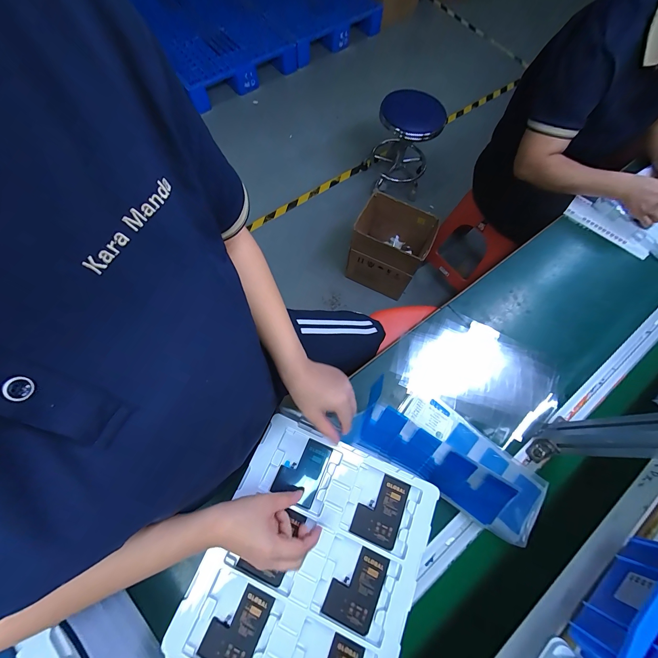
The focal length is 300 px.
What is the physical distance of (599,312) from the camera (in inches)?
26.32

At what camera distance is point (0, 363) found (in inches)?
5.35

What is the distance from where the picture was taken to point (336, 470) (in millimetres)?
456

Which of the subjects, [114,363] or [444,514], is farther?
[444,514]

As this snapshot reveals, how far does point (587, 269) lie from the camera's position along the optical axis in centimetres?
72.5

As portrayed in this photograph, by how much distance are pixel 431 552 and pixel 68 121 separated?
2.151 feet

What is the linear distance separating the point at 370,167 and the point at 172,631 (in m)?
1.869

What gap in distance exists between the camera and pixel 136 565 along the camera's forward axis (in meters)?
0.300

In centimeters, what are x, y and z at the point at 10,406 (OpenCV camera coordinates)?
(-15.1, 3.7, 14.0)

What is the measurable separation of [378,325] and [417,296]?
2.761 feet

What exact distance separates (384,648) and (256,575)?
186mm

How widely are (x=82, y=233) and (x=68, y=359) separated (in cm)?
6.8

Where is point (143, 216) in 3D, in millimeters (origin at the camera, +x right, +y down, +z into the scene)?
(-111, -67, 176)

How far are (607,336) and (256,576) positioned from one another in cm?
80.3

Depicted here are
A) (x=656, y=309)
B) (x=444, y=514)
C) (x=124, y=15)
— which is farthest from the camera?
(x=656, y=309)

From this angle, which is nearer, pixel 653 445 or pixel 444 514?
pixel 653 445

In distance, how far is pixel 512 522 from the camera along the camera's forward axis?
1.540 feet

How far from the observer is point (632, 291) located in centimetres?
69.0

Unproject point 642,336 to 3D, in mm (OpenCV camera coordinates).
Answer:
(671, 16, 633)

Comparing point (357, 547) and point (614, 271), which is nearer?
point (357, 547)

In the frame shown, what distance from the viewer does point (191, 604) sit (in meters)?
0.390

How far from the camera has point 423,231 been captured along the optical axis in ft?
4.094

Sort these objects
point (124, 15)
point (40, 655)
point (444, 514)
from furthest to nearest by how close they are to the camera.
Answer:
point (444, 514)
point (40, 655)
point (124, 15)
